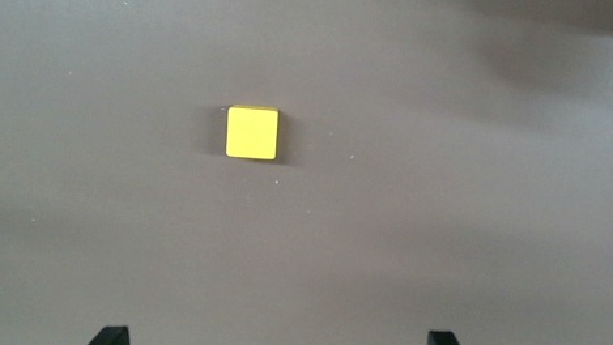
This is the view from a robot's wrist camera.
Q: What width must the gripper clear to close on the yellow block at (251, 124)?
A: My estimate is 48 mm.
